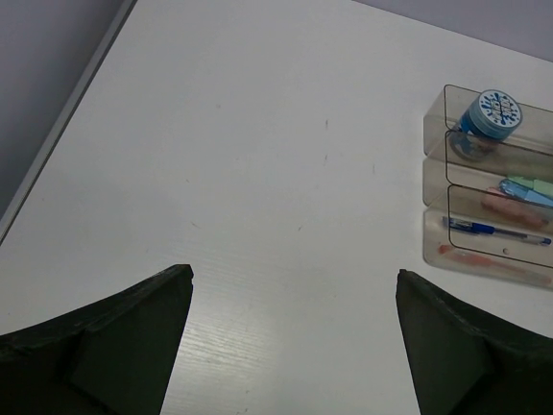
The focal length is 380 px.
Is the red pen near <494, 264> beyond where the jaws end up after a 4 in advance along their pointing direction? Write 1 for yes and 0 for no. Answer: 1
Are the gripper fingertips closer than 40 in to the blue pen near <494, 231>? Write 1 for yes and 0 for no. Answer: 1
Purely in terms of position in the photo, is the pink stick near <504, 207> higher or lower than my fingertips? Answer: higher
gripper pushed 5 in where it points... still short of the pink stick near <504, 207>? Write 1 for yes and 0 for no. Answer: 1
